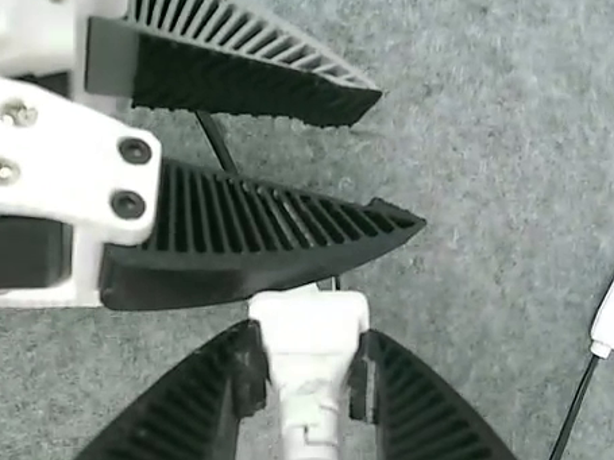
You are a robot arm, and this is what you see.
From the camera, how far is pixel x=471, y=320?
Around 30.3 cm.
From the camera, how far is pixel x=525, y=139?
Around 30.4 cm.
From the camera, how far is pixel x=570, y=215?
Around 31.1 cm.
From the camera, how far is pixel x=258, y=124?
Around 27.8 cm.
